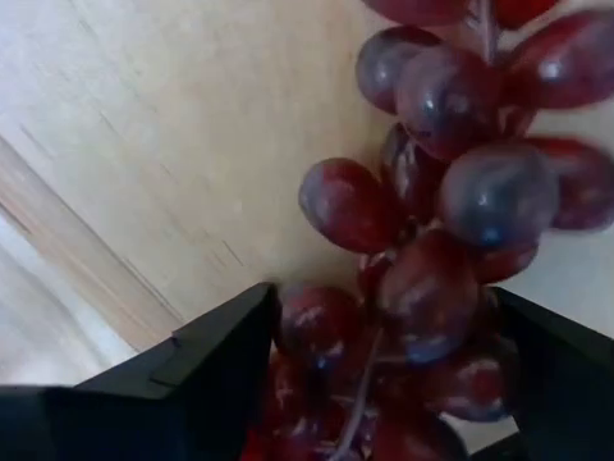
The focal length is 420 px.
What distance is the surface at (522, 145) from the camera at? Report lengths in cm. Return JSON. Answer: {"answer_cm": 6.5}
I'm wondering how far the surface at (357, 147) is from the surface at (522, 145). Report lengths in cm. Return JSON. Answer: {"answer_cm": 4.0}
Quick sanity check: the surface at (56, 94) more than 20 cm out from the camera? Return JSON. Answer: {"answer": false}
